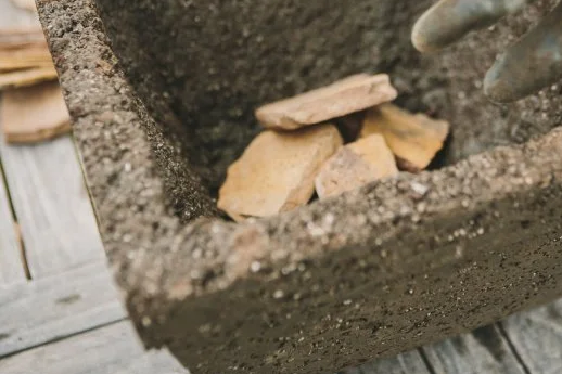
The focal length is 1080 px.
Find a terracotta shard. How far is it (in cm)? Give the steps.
Location: (328, 102)
Edges: (258, 120), (392, 86)
Size in pixels = √((392 - 258)² + (120 - 86)²) = 138 px
Actual size ≈ 8.0 cm
Depth = focal length × actual size / size in pixels = 1080 × 8.0 / 138 = 62.6 cm
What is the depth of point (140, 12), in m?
0.61
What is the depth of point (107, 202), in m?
0.47
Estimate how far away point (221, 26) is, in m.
0.64
